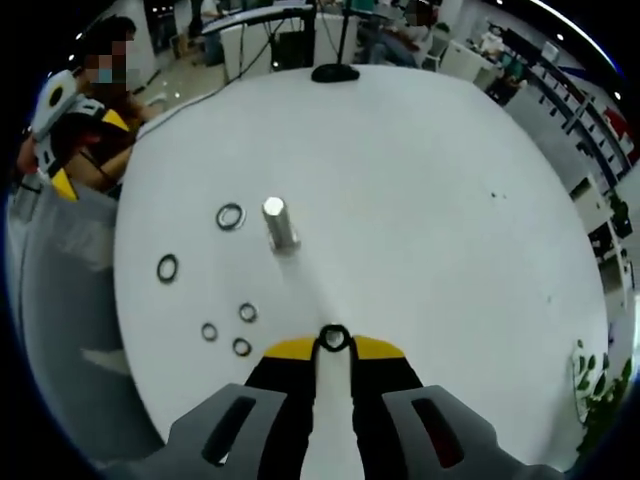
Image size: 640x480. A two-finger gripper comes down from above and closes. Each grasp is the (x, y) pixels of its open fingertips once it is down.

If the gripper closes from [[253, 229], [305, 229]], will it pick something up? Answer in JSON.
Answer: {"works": true}

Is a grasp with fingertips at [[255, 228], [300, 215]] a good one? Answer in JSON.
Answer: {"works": true}

